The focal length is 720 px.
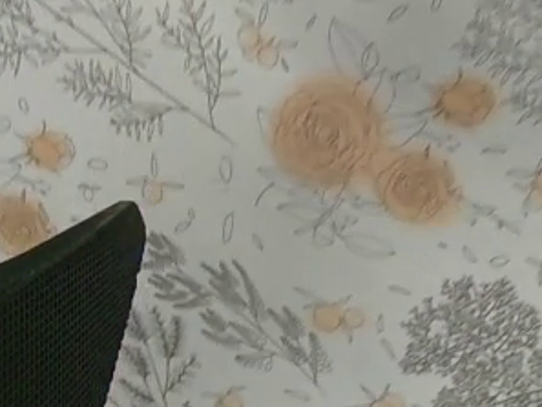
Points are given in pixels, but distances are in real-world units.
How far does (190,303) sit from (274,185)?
65mm

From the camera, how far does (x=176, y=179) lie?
0.302 metres

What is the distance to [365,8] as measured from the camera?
265 mm

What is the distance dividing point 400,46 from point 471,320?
11.5cm

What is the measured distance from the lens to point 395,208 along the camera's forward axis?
0.934ft

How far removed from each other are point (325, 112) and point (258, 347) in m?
0.106

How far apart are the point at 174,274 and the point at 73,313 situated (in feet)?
0.647

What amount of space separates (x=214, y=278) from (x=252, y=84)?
84mm

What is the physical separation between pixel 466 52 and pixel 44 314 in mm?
199

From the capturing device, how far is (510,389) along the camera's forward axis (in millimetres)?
296

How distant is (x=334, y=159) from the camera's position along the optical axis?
0.934ft

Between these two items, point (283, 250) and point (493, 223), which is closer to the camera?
point (493, 223)

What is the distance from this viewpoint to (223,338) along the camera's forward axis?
0.319 metres

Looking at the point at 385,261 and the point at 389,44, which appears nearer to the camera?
the point at 389,44

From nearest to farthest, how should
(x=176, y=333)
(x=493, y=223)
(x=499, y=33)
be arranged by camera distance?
(x=499, y=33) → (x=493, y=223) → (x=176, y=333)

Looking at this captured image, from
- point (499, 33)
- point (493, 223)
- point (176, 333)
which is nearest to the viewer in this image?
point (499, 33)

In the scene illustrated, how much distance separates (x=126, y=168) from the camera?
12.05 inches

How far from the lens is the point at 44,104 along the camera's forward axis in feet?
1.005

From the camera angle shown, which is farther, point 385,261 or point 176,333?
point 176,333

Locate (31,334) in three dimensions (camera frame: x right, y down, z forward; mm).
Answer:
(-32, 18, 104)

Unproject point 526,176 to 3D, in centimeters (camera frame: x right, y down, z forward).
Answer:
(9.9, -1.0, 26.9)

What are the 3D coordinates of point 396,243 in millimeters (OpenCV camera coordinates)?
(51, 16, 289)

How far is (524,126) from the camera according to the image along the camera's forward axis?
0.264 metres
